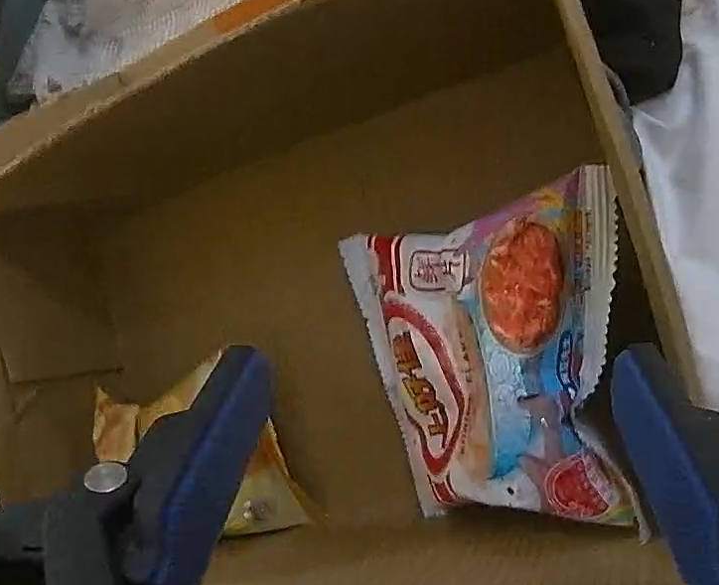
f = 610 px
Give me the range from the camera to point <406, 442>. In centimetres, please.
Roughly 24.4 cm from the viewpoint.
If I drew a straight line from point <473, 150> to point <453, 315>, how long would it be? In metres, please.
I'd say 0.079 m.
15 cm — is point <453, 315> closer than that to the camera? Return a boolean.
False
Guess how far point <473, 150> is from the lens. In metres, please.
The depth is 0.239 m.
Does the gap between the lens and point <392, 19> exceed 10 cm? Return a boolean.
True
